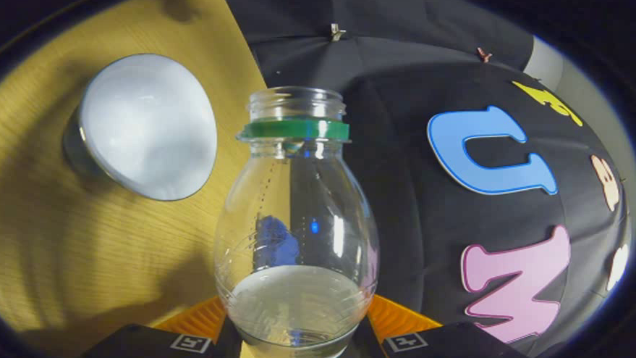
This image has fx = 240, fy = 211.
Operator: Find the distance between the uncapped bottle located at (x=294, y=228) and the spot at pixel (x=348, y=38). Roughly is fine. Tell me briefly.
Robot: 63 cm or so.
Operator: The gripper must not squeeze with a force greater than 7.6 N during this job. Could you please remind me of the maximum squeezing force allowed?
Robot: 7.6 N
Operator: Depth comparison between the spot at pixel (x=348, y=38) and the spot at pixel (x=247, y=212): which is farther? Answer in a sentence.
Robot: The spot at pixel (x=348, y=38), it's more distant.
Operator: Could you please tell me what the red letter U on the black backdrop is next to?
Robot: The letter U is actually blue, not red, and it is next to a pink M.
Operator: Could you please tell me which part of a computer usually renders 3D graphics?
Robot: The graphics processing unit (GPU).
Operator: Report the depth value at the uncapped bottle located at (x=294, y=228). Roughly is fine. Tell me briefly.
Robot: Roughly 8 cm.
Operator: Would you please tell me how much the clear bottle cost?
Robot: I can't tell from the photo.
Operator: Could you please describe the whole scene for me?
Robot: A clear, open bottle with a green ring around its neck stands close to the camera, between the orange parts of the gripper. To the left, a pale, round, shiny object rests on a wood-grain surface. To the right, colourful letters, including a blue U and a pink M, are set against a black backdrop.
